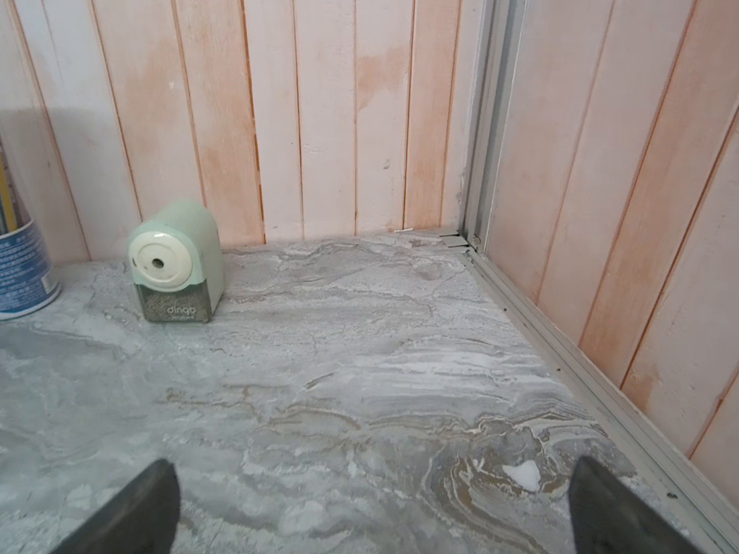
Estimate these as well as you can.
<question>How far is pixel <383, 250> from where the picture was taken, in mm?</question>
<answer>480 mm</answer>
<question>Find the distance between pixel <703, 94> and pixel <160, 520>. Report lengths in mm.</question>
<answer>359 mm</answer>
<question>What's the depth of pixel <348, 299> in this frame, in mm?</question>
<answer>397 mm</answer>
